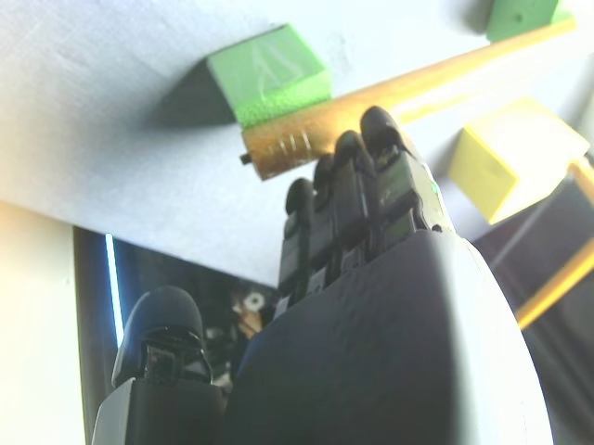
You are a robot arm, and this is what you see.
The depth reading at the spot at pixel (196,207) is 11.9 inches.
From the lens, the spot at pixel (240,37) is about 7.8 inches away.
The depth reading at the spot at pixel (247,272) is 17.5 inches.
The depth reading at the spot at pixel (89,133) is 8.1 inches.
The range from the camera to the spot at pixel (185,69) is 7.9 inches.
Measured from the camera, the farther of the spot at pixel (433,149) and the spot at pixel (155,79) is the spot at pixel (433,149).
